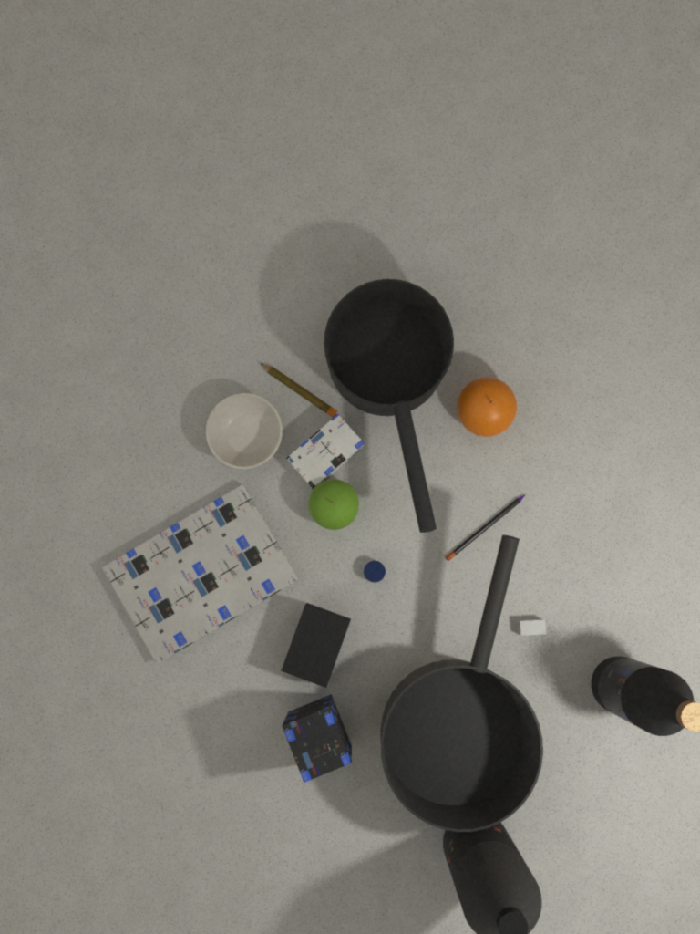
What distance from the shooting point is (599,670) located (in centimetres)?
131.3

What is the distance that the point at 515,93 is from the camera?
1.423m

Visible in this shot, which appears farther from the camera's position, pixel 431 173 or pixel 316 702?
pixel 431 173

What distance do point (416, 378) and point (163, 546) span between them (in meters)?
0.418

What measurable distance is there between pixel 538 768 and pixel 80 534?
678mm

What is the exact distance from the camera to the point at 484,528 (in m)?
1.350

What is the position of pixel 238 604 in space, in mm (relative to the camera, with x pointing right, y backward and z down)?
(-151, -1332, 185)

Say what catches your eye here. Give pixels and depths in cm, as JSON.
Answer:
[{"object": "block", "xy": [531, 627], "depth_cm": 131.7}, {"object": "cylinder", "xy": [375, 571], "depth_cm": 133.1}]

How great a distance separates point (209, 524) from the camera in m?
1.344

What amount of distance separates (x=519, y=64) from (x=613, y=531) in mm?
684

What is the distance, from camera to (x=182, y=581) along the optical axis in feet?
4.383

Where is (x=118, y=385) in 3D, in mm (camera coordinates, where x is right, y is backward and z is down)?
(-323, -1380, -114)

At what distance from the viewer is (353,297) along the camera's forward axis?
1319mm

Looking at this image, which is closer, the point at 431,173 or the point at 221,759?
the point at 221,759

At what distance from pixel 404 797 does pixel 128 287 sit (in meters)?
0.783

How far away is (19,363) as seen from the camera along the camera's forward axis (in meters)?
1.384

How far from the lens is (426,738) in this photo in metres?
1.324
